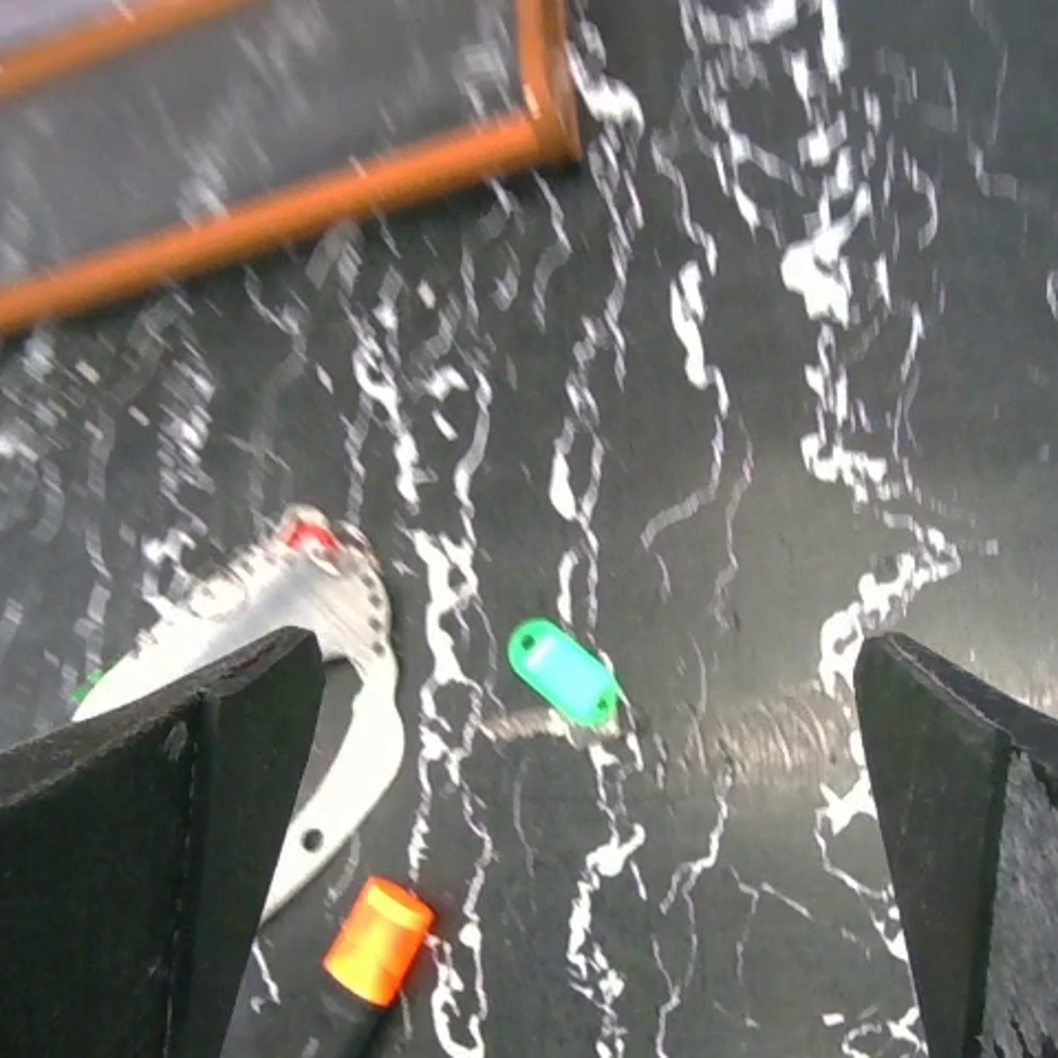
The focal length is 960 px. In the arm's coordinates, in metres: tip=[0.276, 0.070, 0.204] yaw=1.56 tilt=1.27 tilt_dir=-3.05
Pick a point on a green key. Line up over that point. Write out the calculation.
Green key: pixel (552, 660)
Spot straight below the gripper: (785, 793)
Offset right in the picture ≈ -0.081 m
Offset up in the picture ≈ 0.050 m
Picture right, in the arm's axes = (cos(yaw), sin(yaw)) = (cos(1.56), sin(1.56)) = (0.011, 1.000)
Picture up, in the arm's axes = (-sin(yaw), cos(yaw)) = (-1.000, 0.011)
Move = offset right × picture right + offset up × picture up = -0.081 × (0.011, 1.000) + 0.050 × (-1.000, 0.011) = (-0.051, -0.080) m
Goal = tip + move = (0.276, 0.070) + (-0.051, -0.080) = (0.225, -0.010) m
Distance to move = √((-0.051)² + (-0.080)²) = 0.095 m
Lined up already (within 0.02 m)? 0.095 ≥ 0.02, so no
